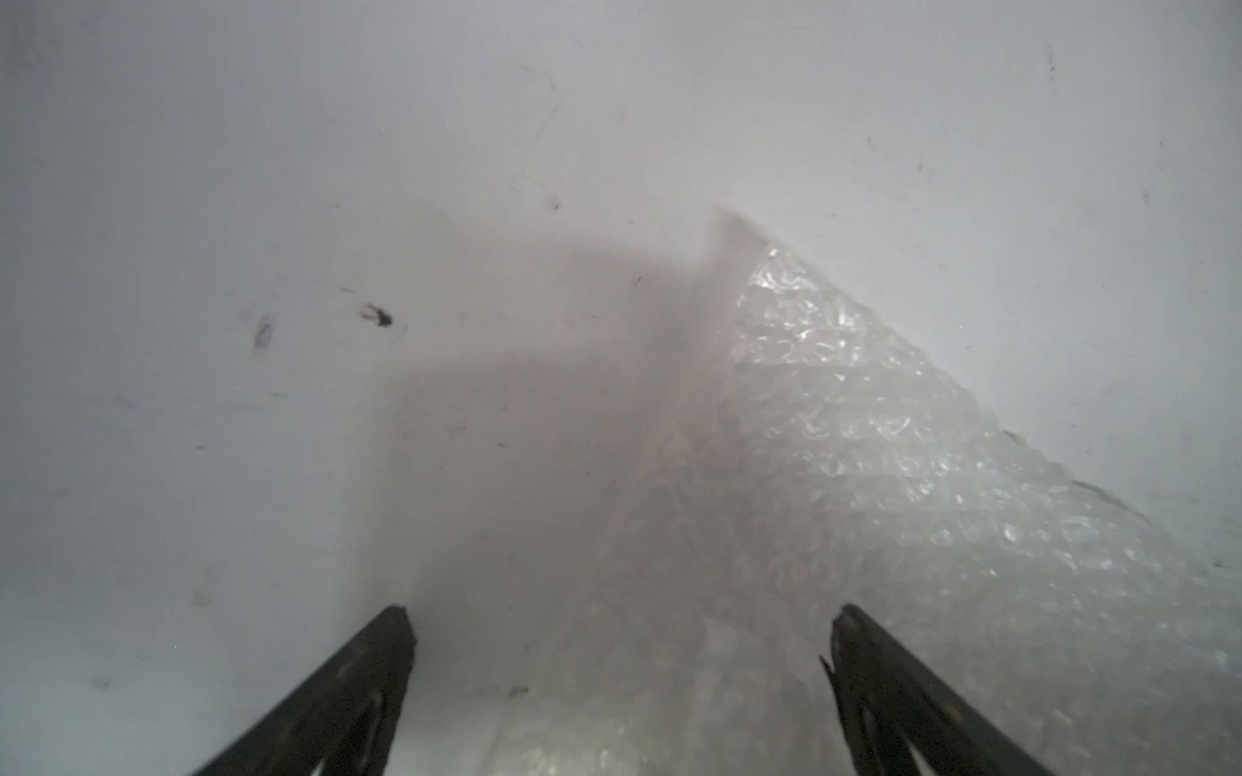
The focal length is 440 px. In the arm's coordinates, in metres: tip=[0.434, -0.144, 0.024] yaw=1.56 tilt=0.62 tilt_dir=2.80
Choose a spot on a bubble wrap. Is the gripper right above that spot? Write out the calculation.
Bubble wrap: pixel (834, 480)
Going straight down, the gripper lands at: (608, 605)
Gap right in the image: about 0.063 m
Gap up in the image: about 0.027 m
Image right, in the arm's axes = (cos(yaw), sin(yaw)) = (cos(1.56), sin(1.56)) = (0.011, 1.000)
Image up, in the arm's axes = (-sin(yaw), cos(yaw)) = (-1.000, 0.011)
Move = gap right * image right + gap up * image up = 0.063 * (0.011, 1.000) + 0.027 * (-1.000, 0.011) = (-0.026, 0.063) m
New position = tip + move = (0.434, -0.144) + (-0.026, 0.063) = (0.408, -0.081) m
Distance to move = sqrt((-0.026)^2 + 0.063^2) = 0.068 m
Lined up (within 0.02 m)? 0.068 >= 0.02, so no
